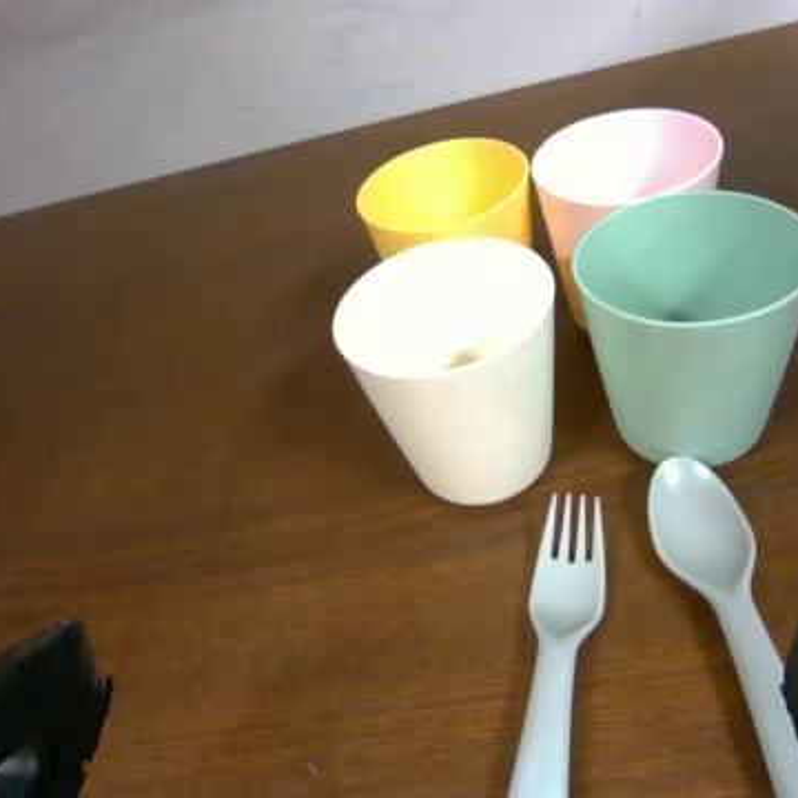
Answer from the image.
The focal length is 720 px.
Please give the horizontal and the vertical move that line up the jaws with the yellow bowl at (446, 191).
left: 0.4 cm, then up: 1.0 cm
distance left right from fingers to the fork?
right: 4.2 cm
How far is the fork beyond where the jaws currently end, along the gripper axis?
13.1 cm
